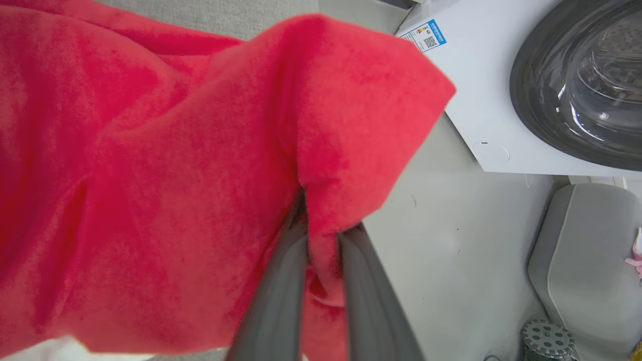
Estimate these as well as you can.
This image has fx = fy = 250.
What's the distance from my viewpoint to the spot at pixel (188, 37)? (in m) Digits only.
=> 0.133
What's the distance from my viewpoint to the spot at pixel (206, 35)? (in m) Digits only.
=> 0.138
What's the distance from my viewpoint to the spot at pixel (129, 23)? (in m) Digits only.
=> 0.119
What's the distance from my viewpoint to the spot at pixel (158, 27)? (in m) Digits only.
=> 0.128
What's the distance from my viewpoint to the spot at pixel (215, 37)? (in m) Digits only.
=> 0.139
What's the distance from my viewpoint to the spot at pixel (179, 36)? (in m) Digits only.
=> 0.131
